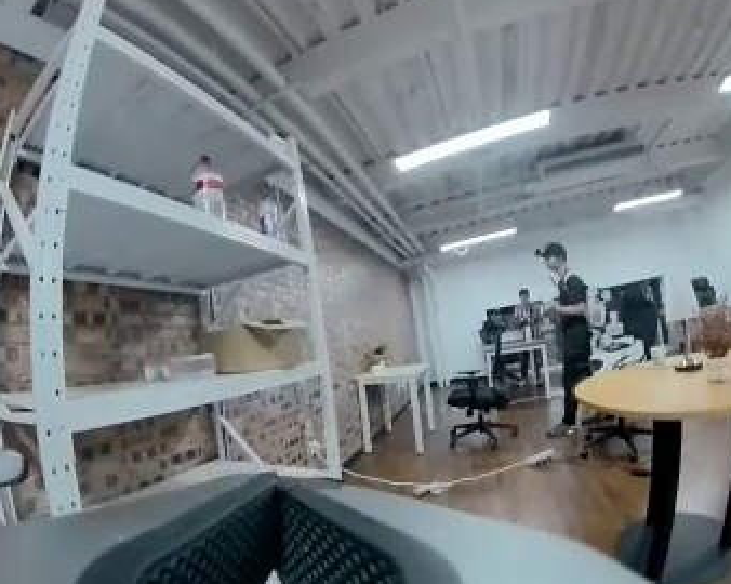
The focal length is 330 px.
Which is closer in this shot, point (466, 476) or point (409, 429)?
point (466, 476)

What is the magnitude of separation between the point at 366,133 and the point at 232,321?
2.296 m

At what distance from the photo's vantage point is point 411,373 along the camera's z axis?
10.161ft

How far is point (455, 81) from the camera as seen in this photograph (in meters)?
2.483

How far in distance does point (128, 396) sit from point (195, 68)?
1.706 m

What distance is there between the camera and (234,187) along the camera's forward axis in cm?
140.4

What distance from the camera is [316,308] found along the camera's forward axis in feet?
4.061

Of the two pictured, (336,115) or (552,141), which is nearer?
(336,115)

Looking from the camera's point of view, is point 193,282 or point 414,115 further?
point 414,115

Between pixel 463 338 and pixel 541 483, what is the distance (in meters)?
4.003

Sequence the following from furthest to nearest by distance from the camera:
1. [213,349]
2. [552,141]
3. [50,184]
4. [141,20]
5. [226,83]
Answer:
1. [552,141]
2. [226,83]
3. [141,20]
4. [213,349]
5. [50,184]

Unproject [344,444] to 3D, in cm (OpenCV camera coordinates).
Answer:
(-13.6, 132.8, 270.5)

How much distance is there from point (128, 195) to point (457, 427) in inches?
134.03

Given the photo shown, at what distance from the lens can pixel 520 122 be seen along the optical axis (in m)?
2.172

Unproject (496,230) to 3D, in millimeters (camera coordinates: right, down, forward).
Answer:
(2142, -992, 5387)

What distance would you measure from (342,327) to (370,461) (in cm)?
126.6

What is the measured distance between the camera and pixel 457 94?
104.03 inches

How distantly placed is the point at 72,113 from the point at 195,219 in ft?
1.189

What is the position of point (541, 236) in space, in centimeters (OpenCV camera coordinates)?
(295.6, -91.2, 542.4)

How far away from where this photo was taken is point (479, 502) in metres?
1.831

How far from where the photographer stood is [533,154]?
3.781 m

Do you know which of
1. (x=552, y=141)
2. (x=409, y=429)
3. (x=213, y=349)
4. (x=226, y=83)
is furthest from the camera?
(x=409, y=429)

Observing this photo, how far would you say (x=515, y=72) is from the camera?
244.3 cm
